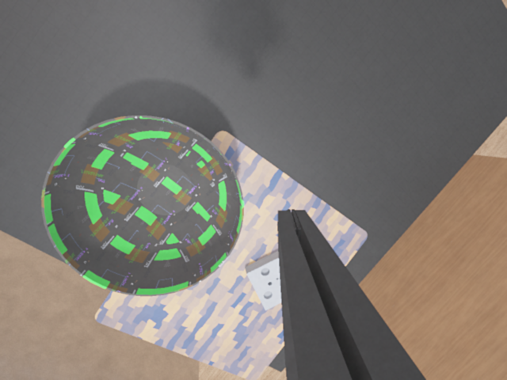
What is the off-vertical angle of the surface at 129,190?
51 degrees
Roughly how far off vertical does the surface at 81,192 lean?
28 degrees
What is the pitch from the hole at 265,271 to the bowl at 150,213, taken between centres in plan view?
233 mm
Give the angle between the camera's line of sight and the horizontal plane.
72 degrees
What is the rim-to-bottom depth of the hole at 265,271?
8 mm
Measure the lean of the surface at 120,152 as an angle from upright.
38 degrees
